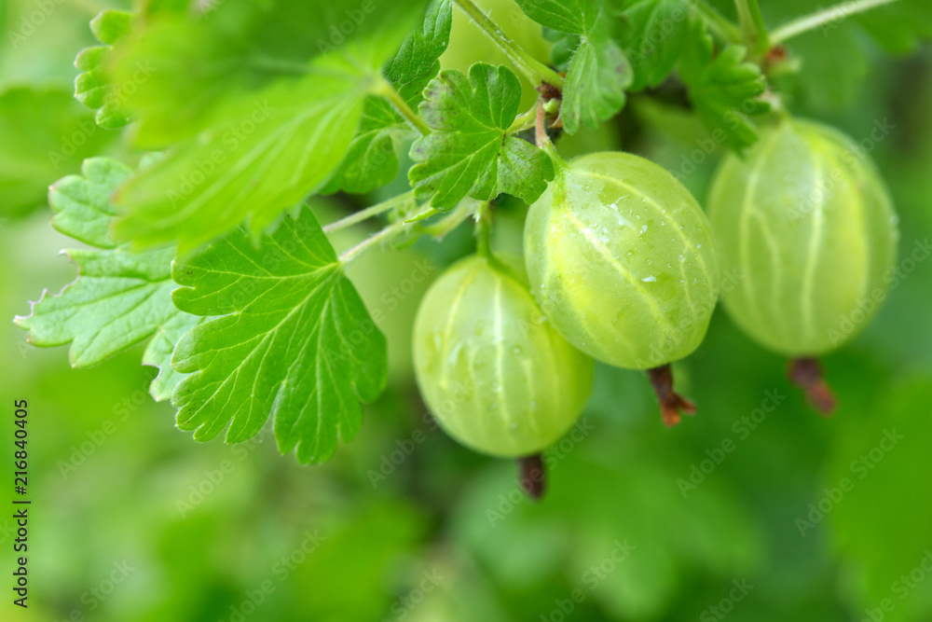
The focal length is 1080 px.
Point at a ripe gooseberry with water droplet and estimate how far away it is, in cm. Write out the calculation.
Location: (803, 237)
Opposite edges: (794, 119), (813, 354)
Size in the image = sqrt((813 - 794)^2 + (354 - 119)^2) = 236 px
Physical size: about 2.4 cm
Distance from the camera = focal length * physical size / size in the image = 1080 * 2.4 / 236 = 11.0 cm
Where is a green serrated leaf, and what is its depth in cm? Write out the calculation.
Location: (248, 160)
Opposite edges: (121, 237), (369, 80)
Size in the image = sqrt((369 - 121)^2 + (237 - 80)^2) = 294 px
Physical size: about 2.2 cm
Distance from the camera = focal length * physical size / size in the image = 1080 * 2.2 / 294 = 8.1 cm
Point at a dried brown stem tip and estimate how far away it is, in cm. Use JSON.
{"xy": [669, 396], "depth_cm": 9.7}
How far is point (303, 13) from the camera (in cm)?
8.0
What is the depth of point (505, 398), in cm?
10.1
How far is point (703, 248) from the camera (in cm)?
9.2
